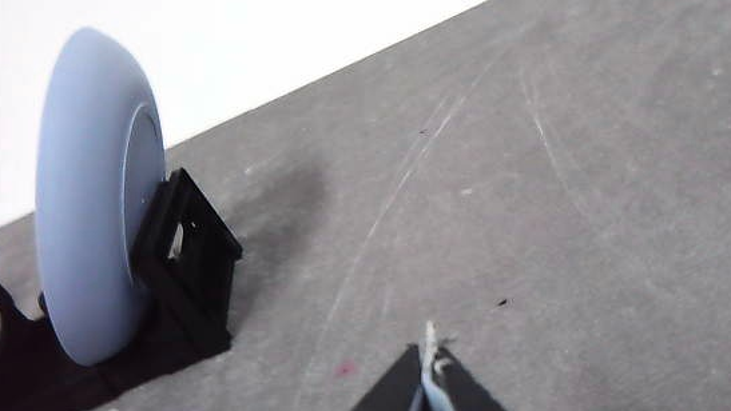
How far off is the blue plate near (91, 192) from the hand's fingertips (meters)? Just the number. Answer: 0.230
